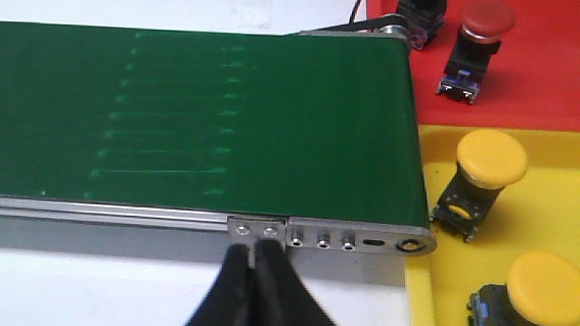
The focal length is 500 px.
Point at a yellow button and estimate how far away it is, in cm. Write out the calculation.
Location: (542, 279)
Endpoints: (543, 252), (543, 325)
Size in pixels = 325 - 252 = 73 px
Actual size ≈ 3.5 cm
Depth = focal length * actual size / size in pixels = 500 * 3.5 / 73 = 24.0 cm
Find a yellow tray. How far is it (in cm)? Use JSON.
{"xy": [535, 213], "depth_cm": 34.7}
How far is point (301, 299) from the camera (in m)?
0.09
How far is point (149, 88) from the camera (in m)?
0.34
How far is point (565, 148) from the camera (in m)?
0.36
